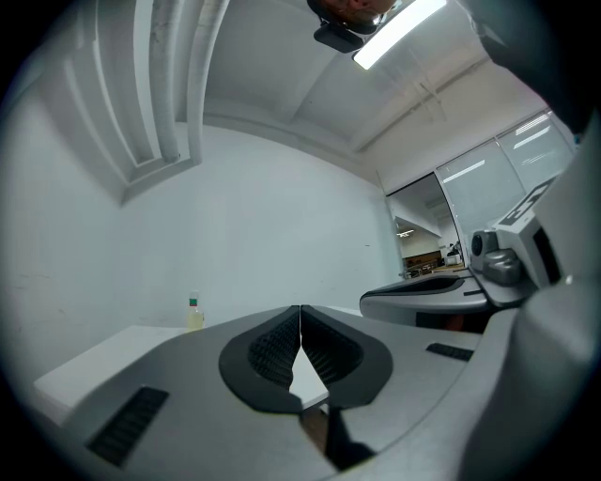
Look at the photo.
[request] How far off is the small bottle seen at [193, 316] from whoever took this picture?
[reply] roughly 412 millimetres
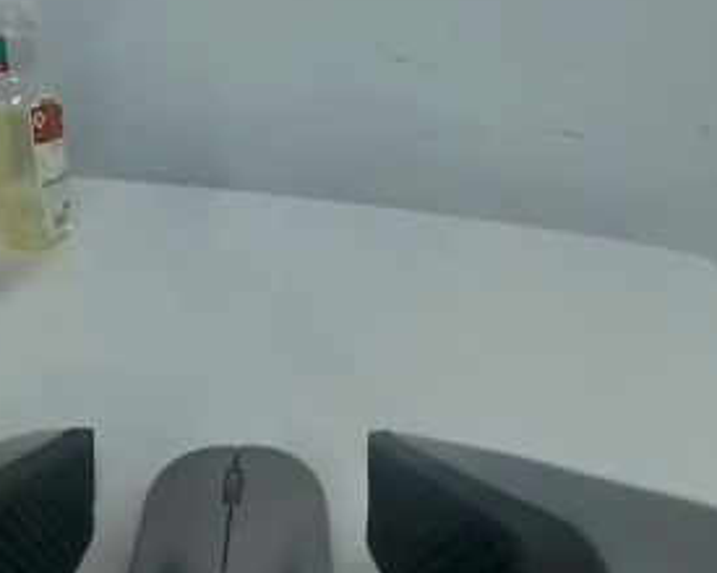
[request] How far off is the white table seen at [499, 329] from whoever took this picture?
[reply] roughly 311 millimetres
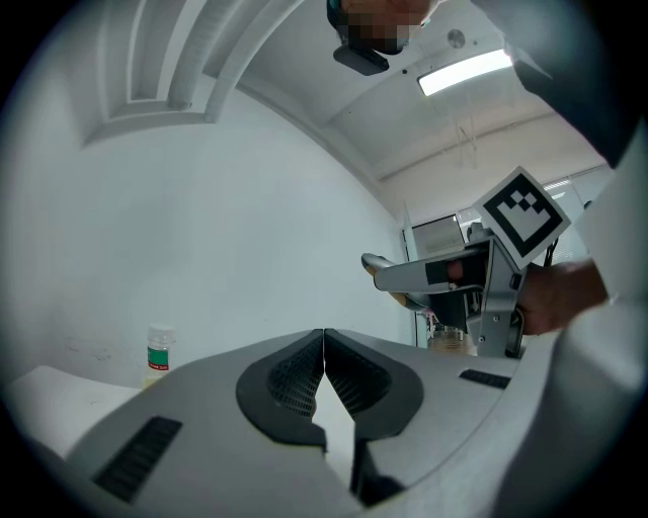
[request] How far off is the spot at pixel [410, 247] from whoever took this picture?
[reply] roughly 2267 millimetres
